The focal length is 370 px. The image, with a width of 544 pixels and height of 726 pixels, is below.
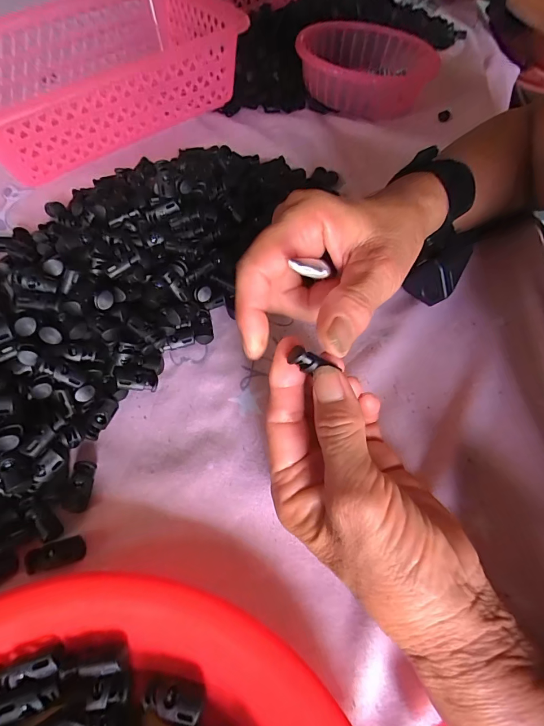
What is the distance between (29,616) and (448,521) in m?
0.201

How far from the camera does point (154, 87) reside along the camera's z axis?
364 millimetres

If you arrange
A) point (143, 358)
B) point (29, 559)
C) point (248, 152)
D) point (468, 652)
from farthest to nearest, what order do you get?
point (248, 152) > point (143, 358) > point (29, 559) > point (468, 652)

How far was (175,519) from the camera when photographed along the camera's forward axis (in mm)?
209

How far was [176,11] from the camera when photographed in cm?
44.5

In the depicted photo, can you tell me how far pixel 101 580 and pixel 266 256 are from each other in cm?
17.2

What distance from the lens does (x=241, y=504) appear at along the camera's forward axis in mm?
218

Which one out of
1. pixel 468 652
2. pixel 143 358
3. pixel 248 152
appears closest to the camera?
pixel 468 652

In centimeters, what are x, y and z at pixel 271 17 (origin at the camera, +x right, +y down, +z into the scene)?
(0.0, -47.8, 51.6)

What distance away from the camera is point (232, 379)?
0.262m

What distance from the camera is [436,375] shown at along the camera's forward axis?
269mm

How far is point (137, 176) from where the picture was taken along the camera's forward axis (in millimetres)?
319

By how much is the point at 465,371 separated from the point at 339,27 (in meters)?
0.478

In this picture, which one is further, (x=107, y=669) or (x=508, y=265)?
(x=508, y=265)

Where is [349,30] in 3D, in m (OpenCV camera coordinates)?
(0.099, -0.426, 0.479)

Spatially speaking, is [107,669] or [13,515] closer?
[107,669]

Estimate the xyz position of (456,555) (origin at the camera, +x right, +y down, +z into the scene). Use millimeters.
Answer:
(79, 82, 160)

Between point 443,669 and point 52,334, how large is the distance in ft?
0.839

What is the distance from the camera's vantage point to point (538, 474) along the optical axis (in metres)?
0.228

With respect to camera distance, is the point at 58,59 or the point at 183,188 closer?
the point at 183,188

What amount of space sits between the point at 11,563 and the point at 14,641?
0.041m

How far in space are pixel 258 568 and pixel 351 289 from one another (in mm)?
155

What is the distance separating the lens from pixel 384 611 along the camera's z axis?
146 millimetres
